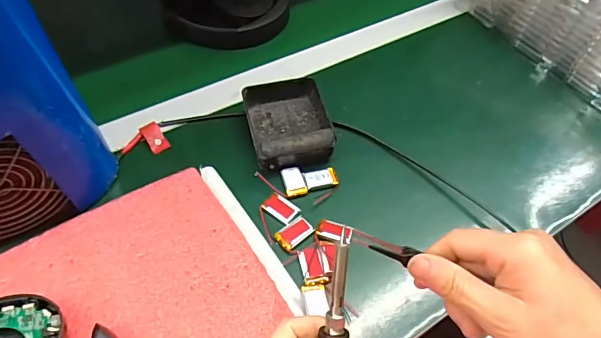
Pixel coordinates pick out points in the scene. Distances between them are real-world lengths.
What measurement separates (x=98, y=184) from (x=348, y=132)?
0.805 feet

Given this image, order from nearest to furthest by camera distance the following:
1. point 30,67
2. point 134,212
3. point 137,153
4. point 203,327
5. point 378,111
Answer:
point 30,67 < point 203,327 < point 134,212 < point 137,153 < point 378,111

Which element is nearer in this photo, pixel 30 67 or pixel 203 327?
pixel 30 67

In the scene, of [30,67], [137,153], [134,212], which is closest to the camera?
[30,67]

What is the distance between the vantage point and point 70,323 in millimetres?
331

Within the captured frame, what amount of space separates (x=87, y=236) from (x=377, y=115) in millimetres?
309

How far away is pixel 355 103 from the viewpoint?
493 millimetres

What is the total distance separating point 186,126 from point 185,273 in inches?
6.65

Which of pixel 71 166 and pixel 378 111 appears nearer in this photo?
pixel 71 166

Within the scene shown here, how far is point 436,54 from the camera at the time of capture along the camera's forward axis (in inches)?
21.98

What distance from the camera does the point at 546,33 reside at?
54.2 centimetres

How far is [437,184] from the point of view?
43.8 cm

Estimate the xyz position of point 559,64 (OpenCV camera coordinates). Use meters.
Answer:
(0.322, -0.130, 0.538)

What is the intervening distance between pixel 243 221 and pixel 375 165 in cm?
14.6

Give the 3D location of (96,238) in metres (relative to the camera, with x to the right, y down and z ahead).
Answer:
(-0.169, 0.058, 0.375)

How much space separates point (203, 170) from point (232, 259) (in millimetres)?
100

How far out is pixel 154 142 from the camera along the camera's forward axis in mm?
445

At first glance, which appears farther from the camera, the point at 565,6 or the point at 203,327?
the point at 565,6

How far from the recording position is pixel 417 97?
1.688 ft

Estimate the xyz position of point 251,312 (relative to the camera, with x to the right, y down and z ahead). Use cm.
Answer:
(-3.8, 11.1, 34.3)

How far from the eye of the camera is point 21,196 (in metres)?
0.357

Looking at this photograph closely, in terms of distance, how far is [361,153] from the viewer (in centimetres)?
45.4

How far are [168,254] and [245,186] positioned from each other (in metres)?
0.094
